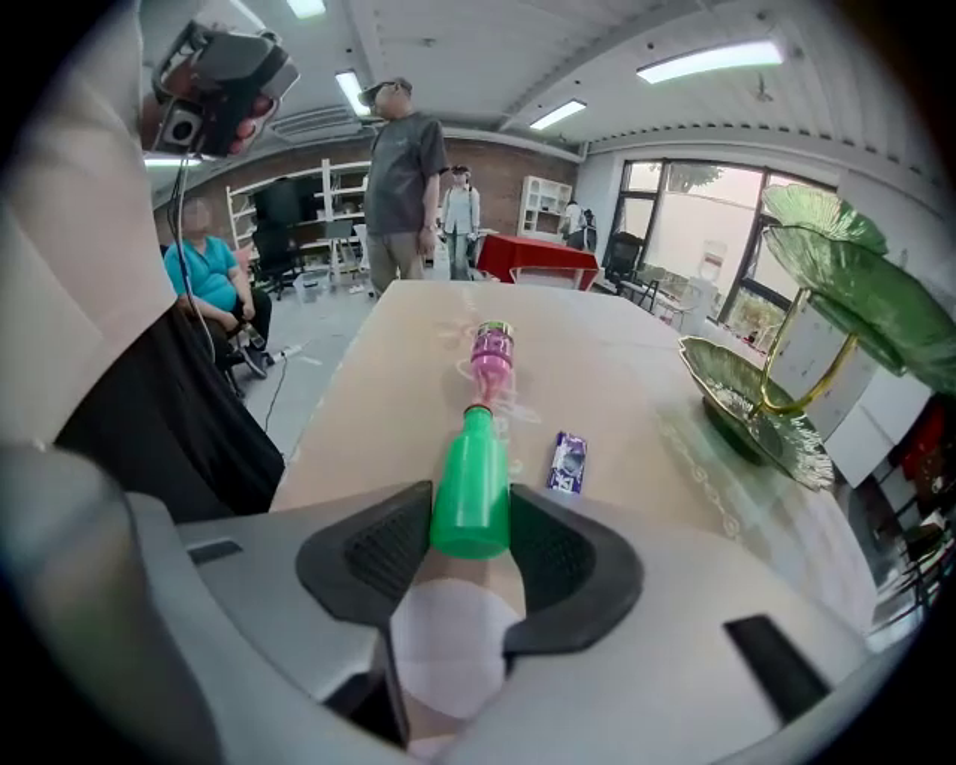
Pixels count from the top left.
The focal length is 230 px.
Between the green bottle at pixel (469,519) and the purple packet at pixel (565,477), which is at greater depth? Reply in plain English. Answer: Of the green bottle at pixel (469,519) and the purple packet at pixel (565,477), the more distant from the viewpoint is the purple packet.
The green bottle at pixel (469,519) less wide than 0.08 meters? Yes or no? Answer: yes
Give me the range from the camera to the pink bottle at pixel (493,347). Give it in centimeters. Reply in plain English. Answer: The pink bottle at pixel (493,347) appears at a camera distance of 18.8 centimeters.
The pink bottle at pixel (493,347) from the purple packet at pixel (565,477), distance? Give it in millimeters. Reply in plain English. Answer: The actual distance between the pink bottle at pixel (493,347) and the purple packet at pixel (565,477) is close to 113 millimeters.
